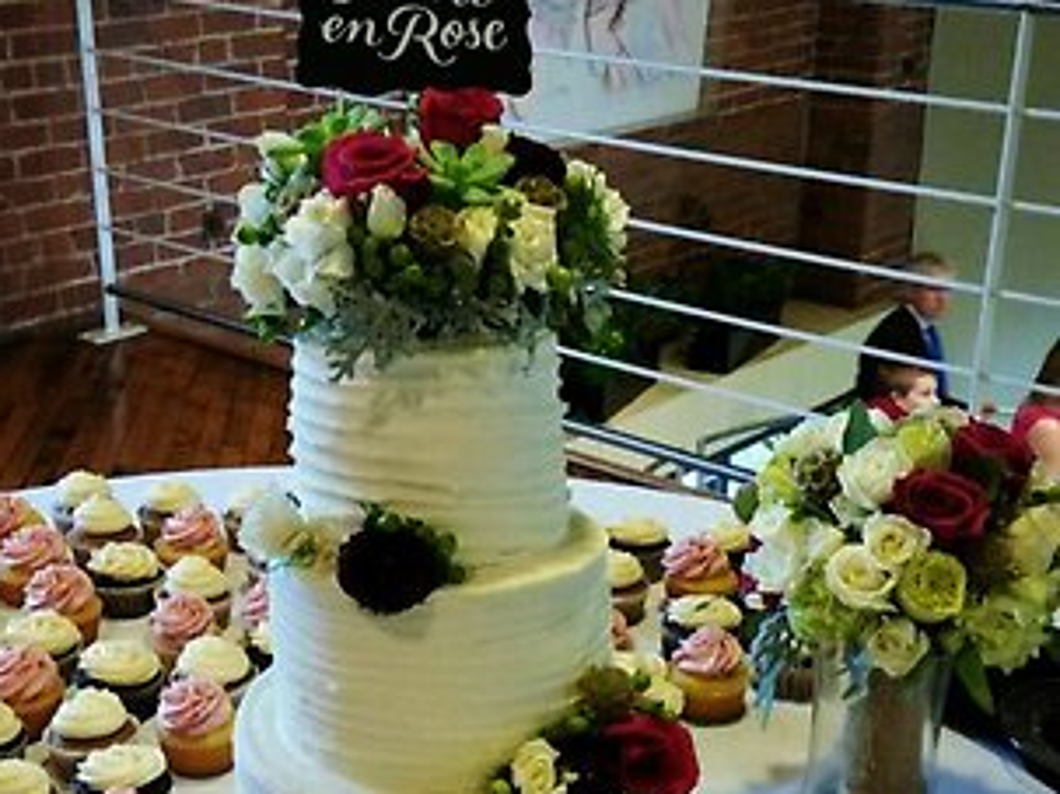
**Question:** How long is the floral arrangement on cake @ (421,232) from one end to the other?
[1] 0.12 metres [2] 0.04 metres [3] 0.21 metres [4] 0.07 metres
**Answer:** 3

